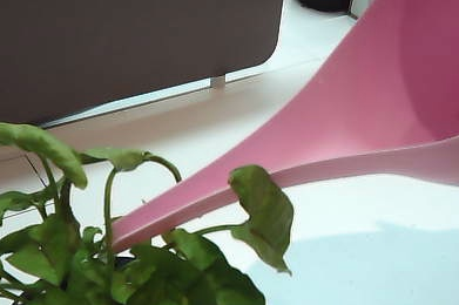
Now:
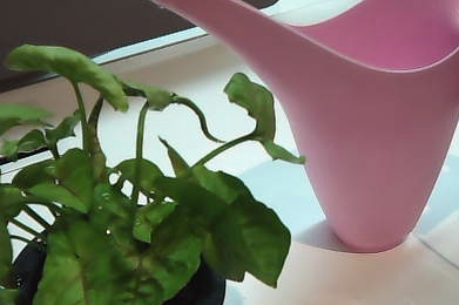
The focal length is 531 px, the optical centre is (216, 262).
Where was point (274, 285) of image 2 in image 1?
out of view
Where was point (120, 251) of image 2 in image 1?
out of view
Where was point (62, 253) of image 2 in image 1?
out of view
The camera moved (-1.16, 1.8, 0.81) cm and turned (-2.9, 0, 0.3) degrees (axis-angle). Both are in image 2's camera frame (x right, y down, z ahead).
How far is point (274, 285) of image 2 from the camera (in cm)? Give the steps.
Same point in image 1: out of view, so can't triangulate
Depth ≈ 25.6 cm
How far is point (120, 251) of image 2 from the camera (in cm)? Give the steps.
Same point in image 1: out of view, so can't triangulate
Depth ≈ 23.9 cm
